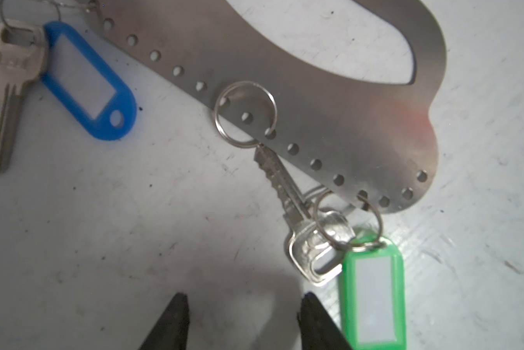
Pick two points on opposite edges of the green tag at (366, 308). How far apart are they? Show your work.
Physical span ~ 2.4 cm
Edges: (340, 309), (404, 307)
Span in pixels = sqrt((404 - 340)**2 + (309 - 307)**2) = 64 px
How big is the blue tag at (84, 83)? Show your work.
Physical span ~ 4.4 cm
Edges: (49, 45), (128, 131)
Span in pixels = sqrt((128 - 49)**2 + (131 - 45)**2) = 117 px
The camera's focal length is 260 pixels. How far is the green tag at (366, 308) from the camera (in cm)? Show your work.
Distance = focal length * physical span / span in pixels = 260 * 2.4 / 64 = 9.8 cm
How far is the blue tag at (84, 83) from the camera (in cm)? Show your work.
Distance = focal length * physical span / span in pixels = 260 * 4.4 / 117 = 9.8 cm
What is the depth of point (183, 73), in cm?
10.1
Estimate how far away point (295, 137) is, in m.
0.101
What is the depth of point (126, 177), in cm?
9.9
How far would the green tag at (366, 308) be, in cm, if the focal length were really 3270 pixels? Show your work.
Distance = focal length * physical span / span in pixels = 3270 * 2.4 / 64 = 122.6 cm
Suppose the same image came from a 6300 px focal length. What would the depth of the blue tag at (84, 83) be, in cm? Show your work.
Distance = focal length * physical span / span in pixels = 6300 * 4.4 / 117 = 236.9 cm
